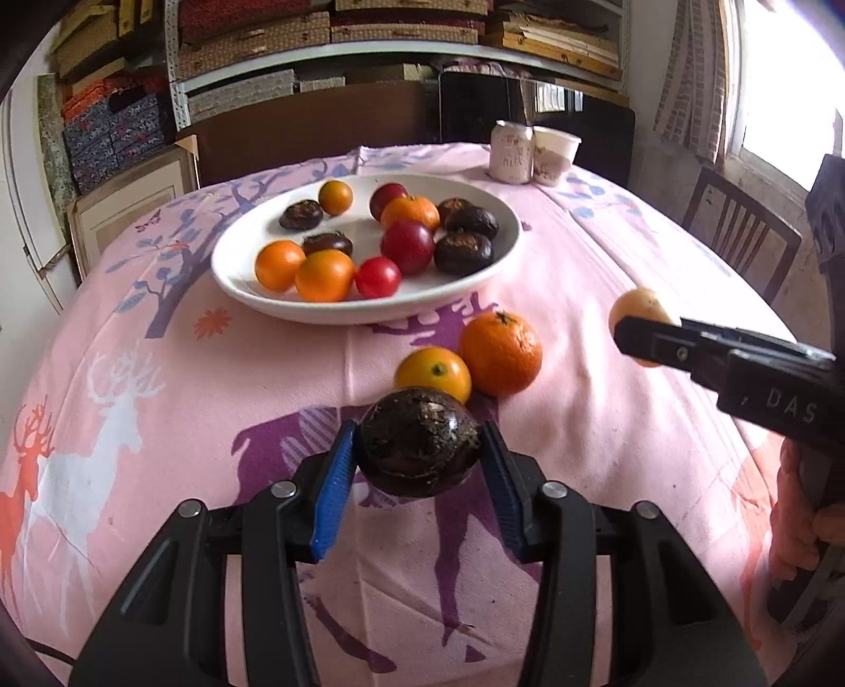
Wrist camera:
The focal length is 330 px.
Would the part of the white oval plate at pixel [283, 306] be in the half of this photo touching the neighbouring image if the neighbour went on the right?
a) yes
b) no
b) no
If a horizontal line swept down the image from its top edge, which would it touch first, the dark fruit at pixel [418, 447] or the paper cup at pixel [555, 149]?
a) the dark fruit
b) the paper cup
b) the paper cup
For a vector drawn from the paper cup to the dark fruit at pixel [418, 447] in image coordinates, does its horizontal component point right or left?
a) right
b) left
b) left
Compared with the left side of the image, does the right side show less or more of the white oval plate at pixel [283, 306]?
a) more
b) less
b) less
Which way would a fan aimed from the paper cup at the dark fruit at pixel [418, 447] push the air, right or left as seen by the camera?
a) right
b) left
b) left
